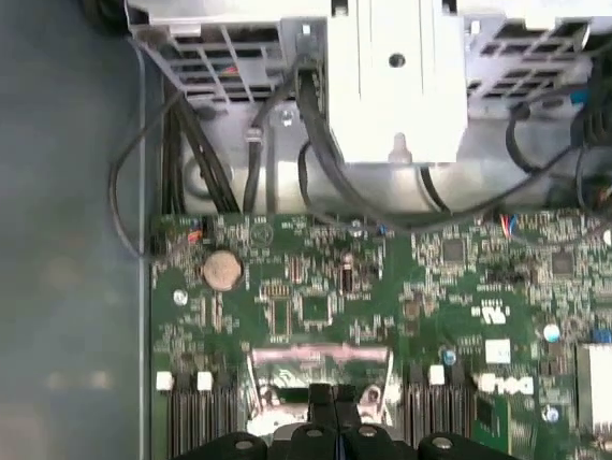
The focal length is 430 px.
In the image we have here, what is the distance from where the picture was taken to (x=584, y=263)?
0.225 meters

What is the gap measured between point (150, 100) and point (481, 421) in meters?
0.238

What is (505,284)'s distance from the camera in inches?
8.86

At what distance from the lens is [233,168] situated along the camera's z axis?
24.9 cm

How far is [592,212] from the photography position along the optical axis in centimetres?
21.7

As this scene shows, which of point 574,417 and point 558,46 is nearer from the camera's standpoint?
point 558,46

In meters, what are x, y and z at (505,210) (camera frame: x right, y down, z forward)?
(0.108, -0.011, 0.230)

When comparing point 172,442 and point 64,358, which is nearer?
point 64,358

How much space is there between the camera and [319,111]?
0.162m

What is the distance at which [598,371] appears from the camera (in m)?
0.214

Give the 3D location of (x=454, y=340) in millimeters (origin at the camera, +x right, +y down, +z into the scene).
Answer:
(79, 58, 224)

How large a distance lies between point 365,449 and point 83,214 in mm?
136

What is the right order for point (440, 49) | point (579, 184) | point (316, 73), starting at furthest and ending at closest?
point (579, 184)
point (316, 73)
point (440, 49)

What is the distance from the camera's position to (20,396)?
0.130 meters

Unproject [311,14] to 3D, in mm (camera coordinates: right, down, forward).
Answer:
(2, -78, 154)

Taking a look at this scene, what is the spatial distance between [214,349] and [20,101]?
146 millimetres

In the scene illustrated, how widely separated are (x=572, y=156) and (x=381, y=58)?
140 mm

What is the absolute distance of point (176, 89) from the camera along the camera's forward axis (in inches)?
8.60

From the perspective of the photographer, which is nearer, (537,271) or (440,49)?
(440,49)

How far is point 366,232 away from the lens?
0.229 meters

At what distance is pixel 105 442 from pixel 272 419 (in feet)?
0.257

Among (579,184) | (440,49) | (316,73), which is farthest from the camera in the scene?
(579,184)

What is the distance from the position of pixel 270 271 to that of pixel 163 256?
58 millimetres
